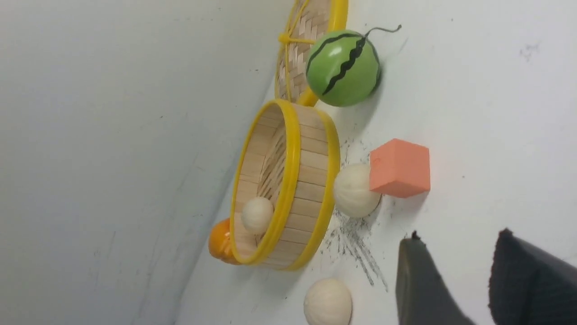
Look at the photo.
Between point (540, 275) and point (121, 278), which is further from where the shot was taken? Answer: Point (121, 278)
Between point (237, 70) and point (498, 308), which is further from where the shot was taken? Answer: Point (237, 70)
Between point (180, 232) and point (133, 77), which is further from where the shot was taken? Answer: Point (180, 232)
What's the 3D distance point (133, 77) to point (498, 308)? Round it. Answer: Roughly 77 centimetres
